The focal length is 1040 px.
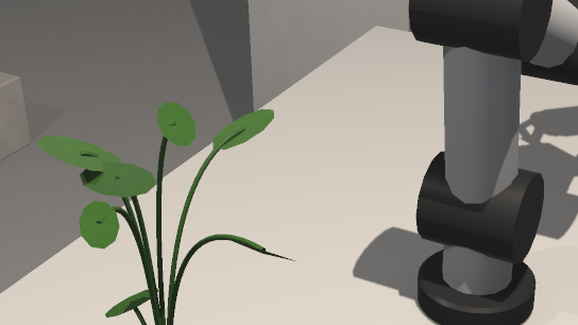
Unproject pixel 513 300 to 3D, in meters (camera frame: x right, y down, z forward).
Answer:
(0.242, 0.148, 1.112)

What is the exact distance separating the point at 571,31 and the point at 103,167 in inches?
21.77

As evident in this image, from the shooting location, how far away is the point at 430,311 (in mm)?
1136

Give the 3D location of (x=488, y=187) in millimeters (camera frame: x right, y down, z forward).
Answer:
(203, 26, 1052)

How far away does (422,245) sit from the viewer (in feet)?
4.18

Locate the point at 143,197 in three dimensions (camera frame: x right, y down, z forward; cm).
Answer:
(-19.4, 4.6, 140.2)

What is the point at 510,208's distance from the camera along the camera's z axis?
1049 mm

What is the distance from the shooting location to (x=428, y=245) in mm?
1274

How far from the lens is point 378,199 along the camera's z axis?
1376mm

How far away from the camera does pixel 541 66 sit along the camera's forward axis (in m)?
1.12

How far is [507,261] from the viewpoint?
1.09 meters

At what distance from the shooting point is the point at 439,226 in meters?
1.09

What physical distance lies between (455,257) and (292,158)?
0.42 metres

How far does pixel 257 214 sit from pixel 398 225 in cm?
18.4

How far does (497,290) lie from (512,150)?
174 millimetres

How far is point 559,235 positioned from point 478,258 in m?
0.23

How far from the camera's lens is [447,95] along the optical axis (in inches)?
40.10
